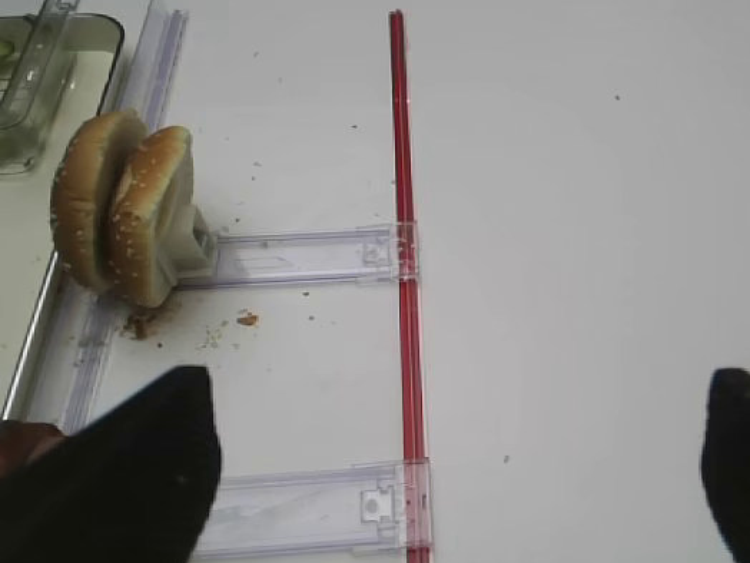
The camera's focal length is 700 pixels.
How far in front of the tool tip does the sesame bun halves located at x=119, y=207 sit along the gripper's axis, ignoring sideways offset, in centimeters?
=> It's 20.3 centimeters.
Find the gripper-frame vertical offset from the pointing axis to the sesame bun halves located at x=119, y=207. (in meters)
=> Move 0.035 meters down.
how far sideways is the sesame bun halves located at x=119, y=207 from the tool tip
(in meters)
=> It's 0.154 meters left.
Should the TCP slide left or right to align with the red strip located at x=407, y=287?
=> The red strip located at x=407, y=287? left.
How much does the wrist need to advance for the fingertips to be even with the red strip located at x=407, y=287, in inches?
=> Approximately 10.1 inches.
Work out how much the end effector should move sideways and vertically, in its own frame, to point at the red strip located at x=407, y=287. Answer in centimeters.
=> It's 2.9 centimeters left and 10.2 centimeters down in the gripper's frame.
